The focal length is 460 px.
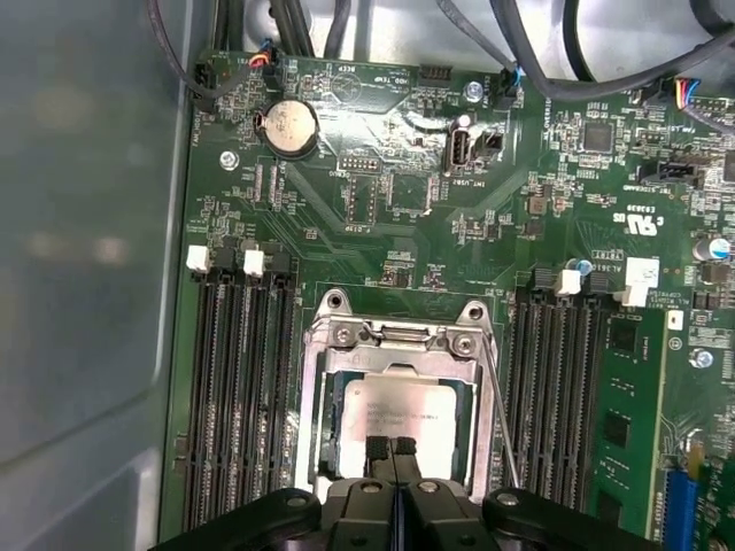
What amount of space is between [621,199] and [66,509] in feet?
0.712

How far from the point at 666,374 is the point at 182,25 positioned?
23.3 centimetres

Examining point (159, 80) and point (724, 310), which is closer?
point (159, 80)

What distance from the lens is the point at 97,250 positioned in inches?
5.08

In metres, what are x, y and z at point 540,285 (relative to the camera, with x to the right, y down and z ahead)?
(0.063, 0.002, 0.163)

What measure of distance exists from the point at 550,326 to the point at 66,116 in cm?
17.1

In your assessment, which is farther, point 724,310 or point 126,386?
point 724,310

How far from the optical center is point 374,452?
0.149 metres

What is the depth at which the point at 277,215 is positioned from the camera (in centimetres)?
18.1

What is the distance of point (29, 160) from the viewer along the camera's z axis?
100 millimetres

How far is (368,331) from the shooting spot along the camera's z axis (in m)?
0.176

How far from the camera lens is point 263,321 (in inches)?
7.01

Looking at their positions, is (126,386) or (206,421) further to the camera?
(206,421)

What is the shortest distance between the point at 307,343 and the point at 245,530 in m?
0.090

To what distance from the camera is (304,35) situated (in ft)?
0.625

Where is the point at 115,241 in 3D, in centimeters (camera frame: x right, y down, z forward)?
(-7.7, -1.2, 13.9)

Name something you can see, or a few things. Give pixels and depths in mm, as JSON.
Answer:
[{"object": "board", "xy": [379, 230], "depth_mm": 181}, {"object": "cover", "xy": [318, 402], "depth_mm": 178}, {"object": "cpu", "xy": [396, 419], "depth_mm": 172}]

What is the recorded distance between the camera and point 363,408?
0.172 meters
